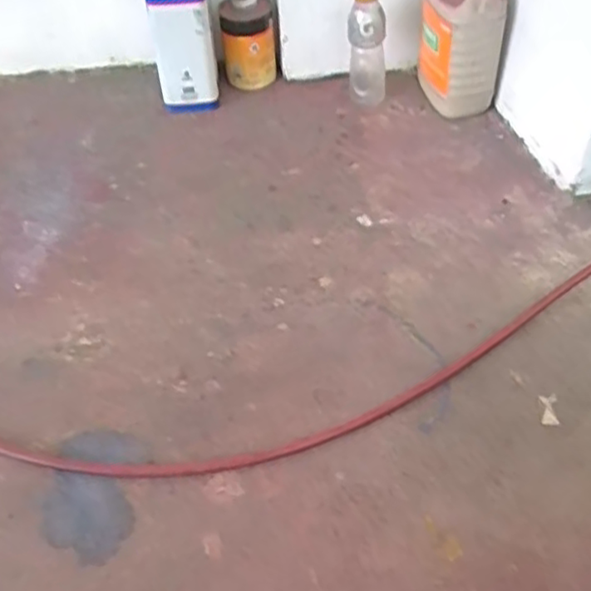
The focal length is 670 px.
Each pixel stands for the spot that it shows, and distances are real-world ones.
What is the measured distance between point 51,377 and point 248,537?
357 mm

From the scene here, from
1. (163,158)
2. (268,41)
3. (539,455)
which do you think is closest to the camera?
(539,455)

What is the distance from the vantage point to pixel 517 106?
1.16 metres

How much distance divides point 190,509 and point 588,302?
57.9 cm

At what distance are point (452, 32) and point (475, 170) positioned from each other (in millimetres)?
228

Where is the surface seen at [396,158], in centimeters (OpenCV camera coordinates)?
(17.4, -23.6, 114.6)

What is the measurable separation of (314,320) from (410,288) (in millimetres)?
144

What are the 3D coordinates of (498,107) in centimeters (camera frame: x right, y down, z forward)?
(36.8, -34.1, 121.1)

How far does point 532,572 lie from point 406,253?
461 mm

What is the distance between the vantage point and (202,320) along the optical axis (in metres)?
0.91

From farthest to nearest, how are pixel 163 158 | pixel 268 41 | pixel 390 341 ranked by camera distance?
pixel 268 41 > pixel 163 158 > pixel 390 341

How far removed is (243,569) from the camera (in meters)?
0.67

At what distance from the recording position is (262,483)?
0.74 meters

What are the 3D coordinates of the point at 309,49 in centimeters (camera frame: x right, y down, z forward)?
(2.8, -48.5, 130.6)

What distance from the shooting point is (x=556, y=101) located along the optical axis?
104.6 cm

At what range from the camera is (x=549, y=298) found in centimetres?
89.3

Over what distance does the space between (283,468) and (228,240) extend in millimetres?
410

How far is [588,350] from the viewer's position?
0.84 meters

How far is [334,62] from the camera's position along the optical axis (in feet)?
4.39

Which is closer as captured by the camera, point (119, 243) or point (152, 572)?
point (152, 572)

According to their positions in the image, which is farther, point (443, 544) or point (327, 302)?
point (327, 302)

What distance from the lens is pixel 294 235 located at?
1011 millimetres

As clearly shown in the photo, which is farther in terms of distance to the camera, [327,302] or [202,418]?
[327,302]
